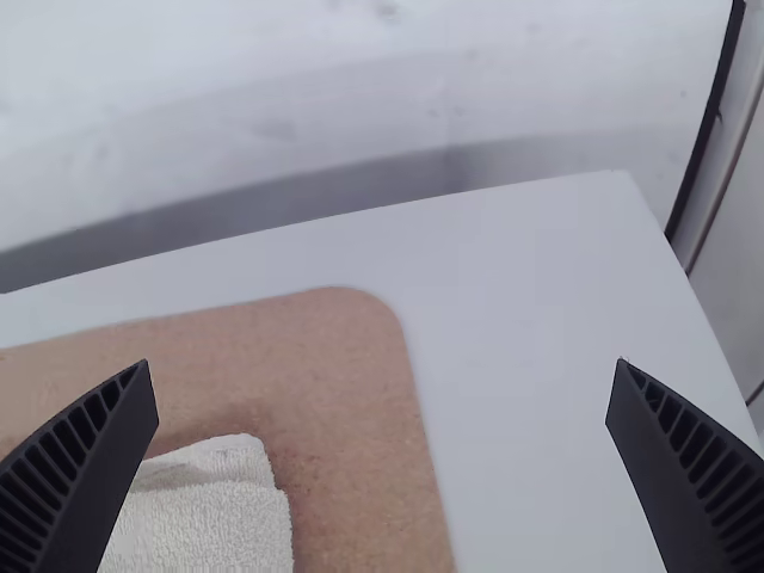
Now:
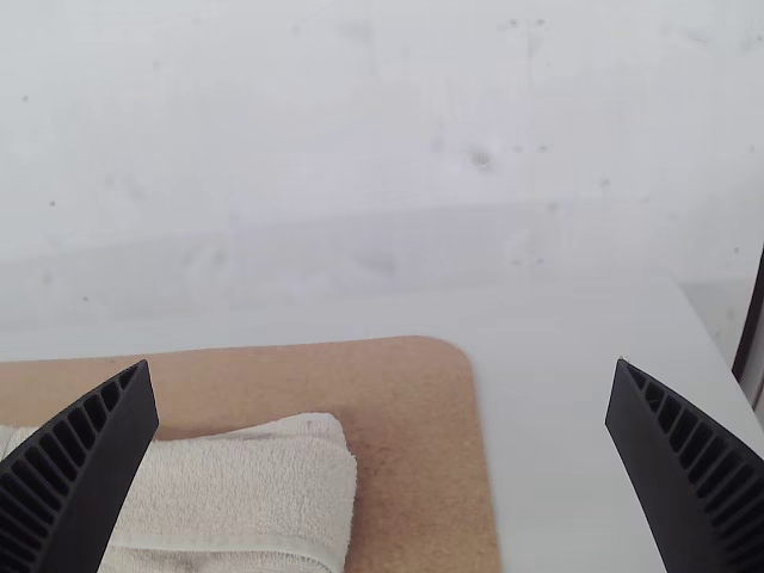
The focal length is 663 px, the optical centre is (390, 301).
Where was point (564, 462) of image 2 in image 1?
[521, 458]
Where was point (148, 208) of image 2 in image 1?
[23, 121]
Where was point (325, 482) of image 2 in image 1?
[258, 547]
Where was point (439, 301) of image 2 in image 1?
[354, 230]
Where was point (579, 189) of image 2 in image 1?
[502, 36]
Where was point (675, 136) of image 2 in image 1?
out of view
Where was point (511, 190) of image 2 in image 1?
[423, 42]
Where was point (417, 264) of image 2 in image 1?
[320, 127]
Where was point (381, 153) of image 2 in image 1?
[269, 19]
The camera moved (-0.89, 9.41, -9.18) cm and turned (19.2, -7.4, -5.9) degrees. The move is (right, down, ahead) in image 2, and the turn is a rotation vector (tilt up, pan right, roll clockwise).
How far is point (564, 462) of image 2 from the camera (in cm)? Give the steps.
In image 1: (521, 458)
Lens distortion: too large to triangulate
Depth: about 35.5 cm
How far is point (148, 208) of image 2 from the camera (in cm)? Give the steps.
In image 1: (23, 121)
Lens distortion: too large to triangulate
Depth: about 75.9 cm
